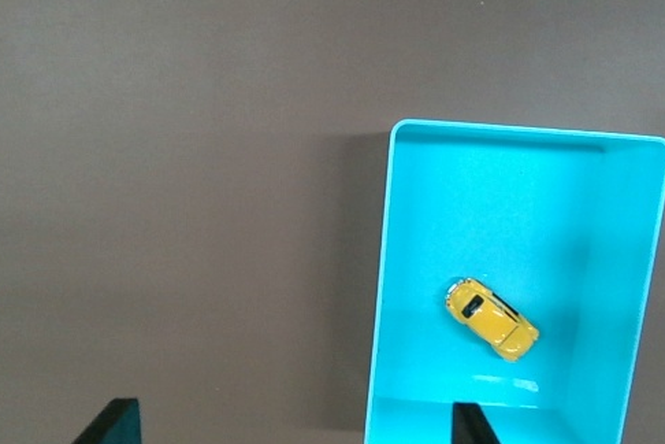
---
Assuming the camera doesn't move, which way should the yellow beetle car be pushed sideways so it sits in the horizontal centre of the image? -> left
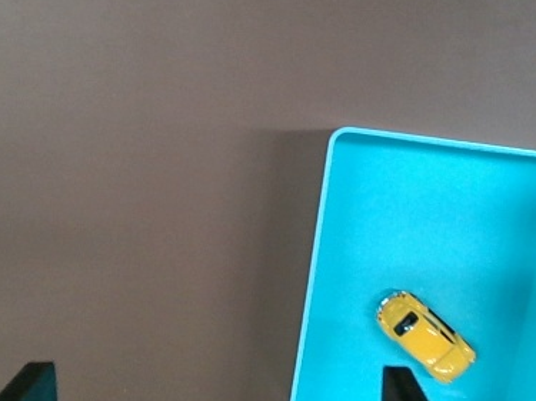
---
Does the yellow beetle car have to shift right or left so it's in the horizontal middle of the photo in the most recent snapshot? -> left
